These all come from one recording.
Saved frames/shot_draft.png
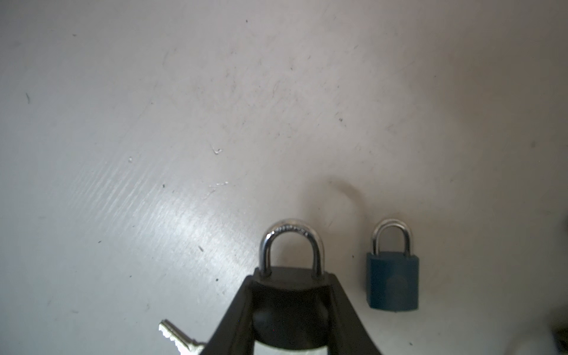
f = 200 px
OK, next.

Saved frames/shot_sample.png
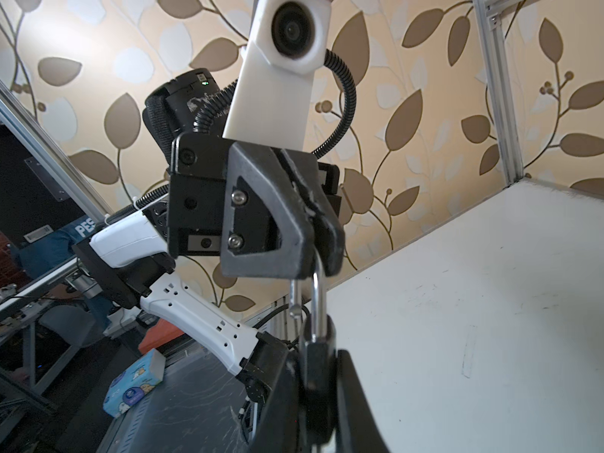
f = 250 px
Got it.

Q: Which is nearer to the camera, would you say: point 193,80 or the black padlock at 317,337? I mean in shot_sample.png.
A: the black padlock at 317,337
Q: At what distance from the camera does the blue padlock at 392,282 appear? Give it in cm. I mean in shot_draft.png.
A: about 9.9cm
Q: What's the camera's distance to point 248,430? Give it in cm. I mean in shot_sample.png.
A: about 50.1cm
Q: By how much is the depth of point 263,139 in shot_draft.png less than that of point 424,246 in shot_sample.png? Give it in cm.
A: 55.0cm
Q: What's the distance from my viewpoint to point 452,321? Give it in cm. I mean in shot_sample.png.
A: about 46.4cm
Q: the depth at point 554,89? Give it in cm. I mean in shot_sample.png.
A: about 51.4cm
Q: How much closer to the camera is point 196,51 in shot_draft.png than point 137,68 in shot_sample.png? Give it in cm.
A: 45.1cm
